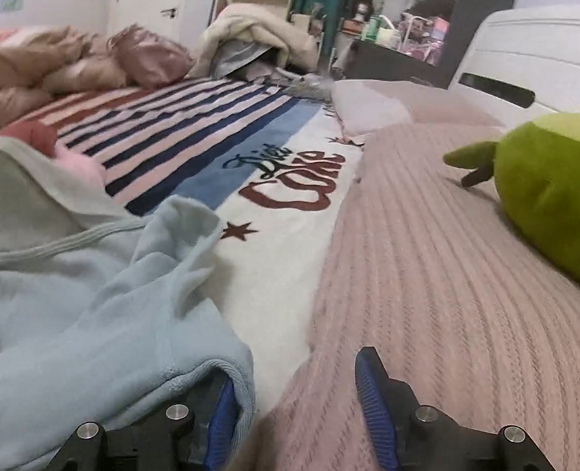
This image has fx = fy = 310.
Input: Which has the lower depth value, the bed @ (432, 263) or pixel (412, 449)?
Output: pixel (412, 449)
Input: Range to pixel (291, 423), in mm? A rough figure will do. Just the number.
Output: 118
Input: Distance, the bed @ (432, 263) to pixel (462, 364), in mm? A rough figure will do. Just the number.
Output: 76
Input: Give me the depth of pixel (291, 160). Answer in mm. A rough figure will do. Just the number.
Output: 463
